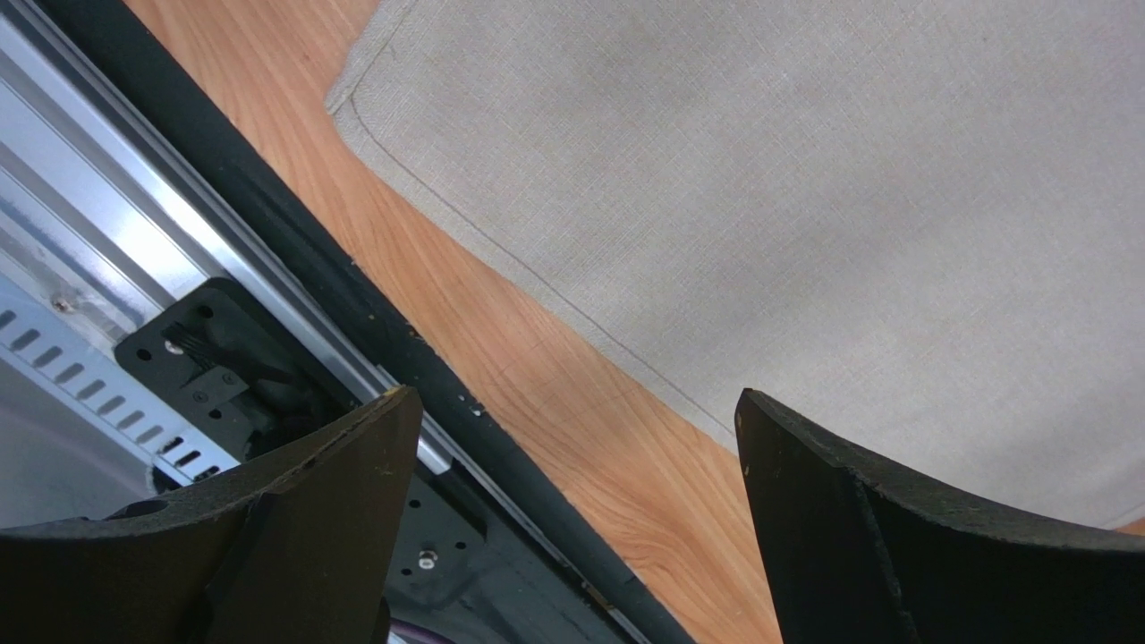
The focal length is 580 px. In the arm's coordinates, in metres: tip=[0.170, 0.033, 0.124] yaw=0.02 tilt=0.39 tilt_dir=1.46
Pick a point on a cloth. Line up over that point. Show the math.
Cloth: at (805, 190)
Where the gripper would land: (566, 241)
Offset right in the picture ≈ 0.102 m
Offset up in the picture ≈ 0.022 m
Picture right, in the arm's axes = (cos(yaw), sin(yaw)) = (cos(0.02), sin(0.02)) = (1.000, 0.020)
Picture up, in the arm's axes = (-sin(yaw), cos(yaw)) = (-0.020, 1.000)
Move = offset right × picture right + offset up × picture up = 0.102 × (1.000, 0.020) + 0.022 × (-0.020, 1.000) = (0.102, 0.024) m
New position = tip + move = (0.170, 0.033) + (0.102, 0.024) = (0.272, 0.057) m
Distance to move = √(0.102² + 0.024²) = 0.105 m
Lined up already (within 0.02 m)? 0.105 ≥ 0.02, so no
